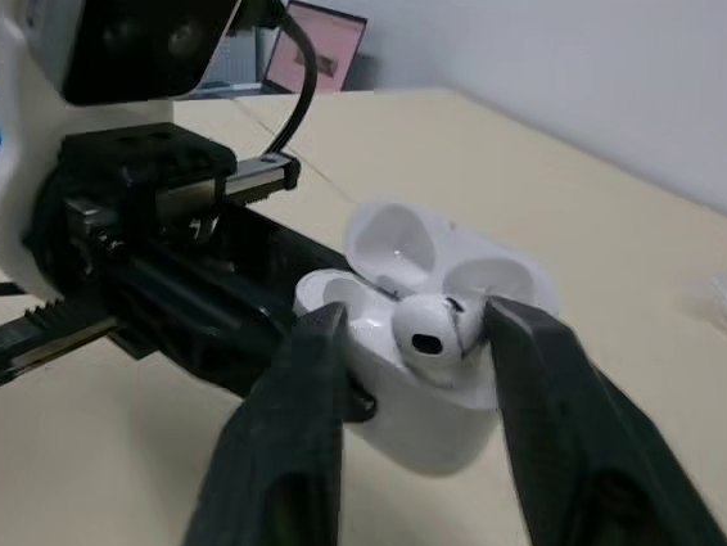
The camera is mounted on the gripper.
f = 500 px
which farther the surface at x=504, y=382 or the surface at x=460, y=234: the surface at x=460, y=234
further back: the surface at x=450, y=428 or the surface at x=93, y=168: the surface at x=93, y=168
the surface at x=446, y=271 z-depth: 11 centimeters
